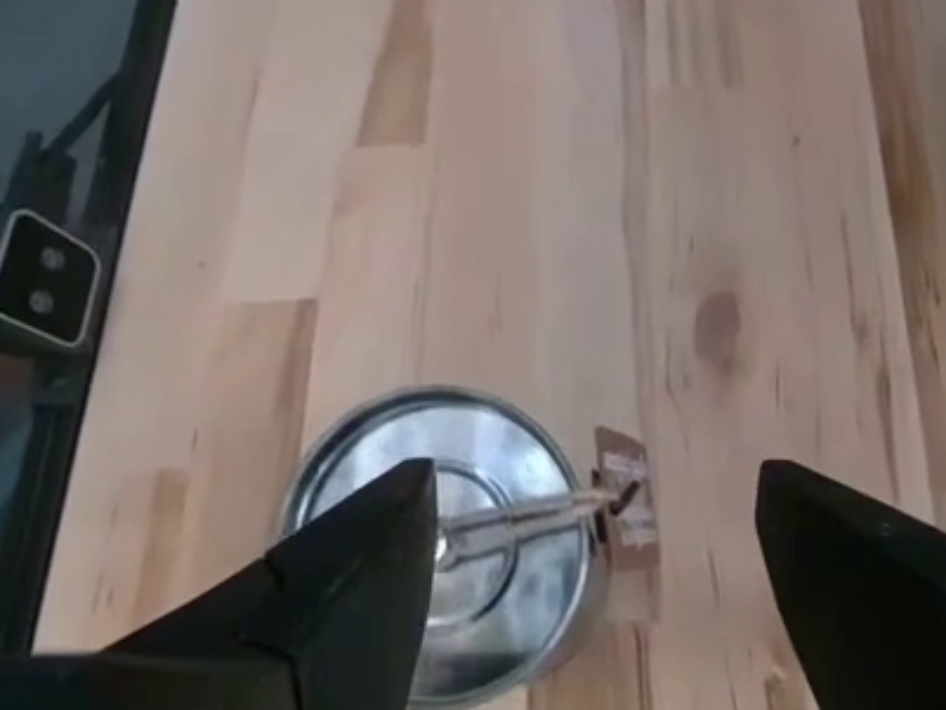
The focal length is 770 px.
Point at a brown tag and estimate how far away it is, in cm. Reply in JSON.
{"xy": [621, 449], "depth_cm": 26.9}
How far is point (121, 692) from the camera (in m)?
0.037
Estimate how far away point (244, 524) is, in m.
0.281
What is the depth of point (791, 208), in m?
0.290
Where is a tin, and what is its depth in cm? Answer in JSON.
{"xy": [515, 602], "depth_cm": 17.1}
